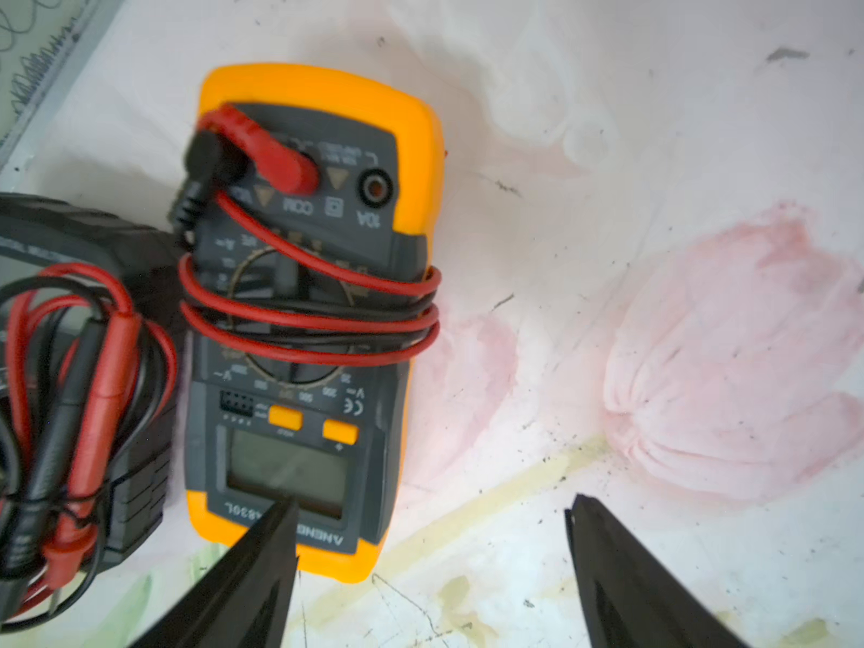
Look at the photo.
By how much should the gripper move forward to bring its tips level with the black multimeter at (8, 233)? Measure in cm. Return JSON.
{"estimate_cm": 4.5}
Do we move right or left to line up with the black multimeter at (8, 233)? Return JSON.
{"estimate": "left"}
